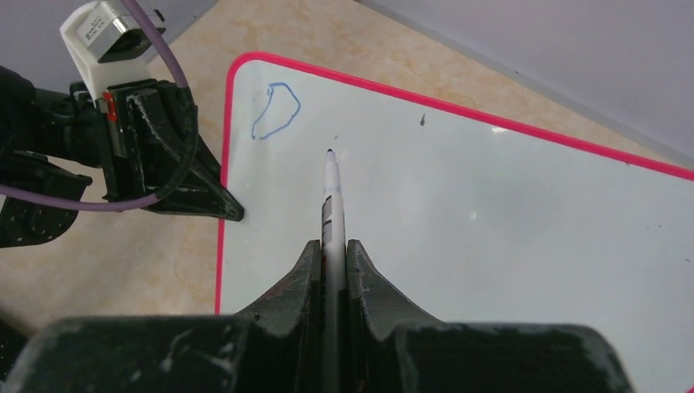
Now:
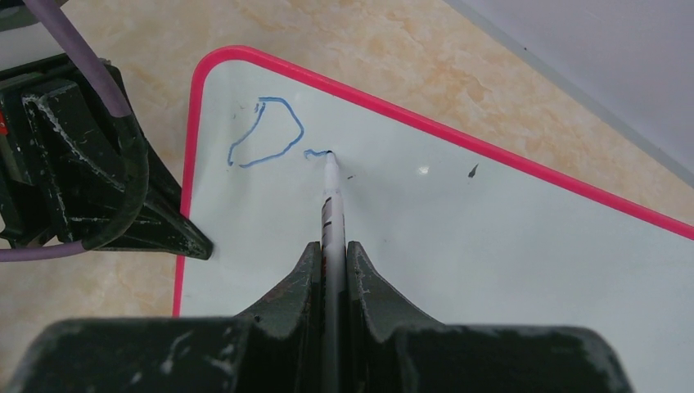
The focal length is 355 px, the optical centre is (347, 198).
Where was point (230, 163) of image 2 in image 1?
[253, 137]
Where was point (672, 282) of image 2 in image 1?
[610, 200]
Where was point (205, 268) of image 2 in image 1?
[239, 229]
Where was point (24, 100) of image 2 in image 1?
[127, 98]
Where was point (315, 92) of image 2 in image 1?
[305, 76]
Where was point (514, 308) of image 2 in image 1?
[486, 244]
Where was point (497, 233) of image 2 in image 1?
[453, 171]
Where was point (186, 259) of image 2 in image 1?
[225, 222]
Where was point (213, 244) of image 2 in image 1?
[244, 208]
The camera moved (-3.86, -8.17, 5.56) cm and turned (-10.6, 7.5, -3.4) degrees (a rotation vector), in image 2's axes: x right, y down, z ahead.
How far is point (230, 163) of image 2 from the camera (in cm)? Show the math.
Same point in image 1: (253, 137)
Lens distortion: small
Corrected for the turn = (253, 137) rotated by (10.6, -7.5, 3.4) degrees = (201, 54)
Parallax in y = 54 − 163 = -109 px
Pixels from centre = 54 − 198 = -144 px
Depth = (focal length × move down − pixels from centre × move ahead) ÷ parallax = (355 × (-8.17) − (-144) × 5.56) ÷ (-109) = (-2900.35 − (-800.64)) ÷ (-109) = -2099.71 ÷ (-109) = 19.3 cm
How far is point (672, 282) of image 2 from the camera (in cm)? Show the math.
Same point in image 1: (610, 200)
Lens distortion: small
Corrected for the turn = (610, 200) rotated by (10.6, -7.5, 3.4) degrees = (548, 149)
Parallax in y = 149 − 282 = -133 px
Pixels from centre = 149 − 198 = -49 px
Depth = (focal length × move down − pixels from centre × move ahead) ÷ parallax = (355 × (-8.17) − (-49) × 5.56) ÷ (-133) = (-2900.35 − (-272.44)) ÷ (-133) = -2627.91 ÷ (-133) = 19.8 cm
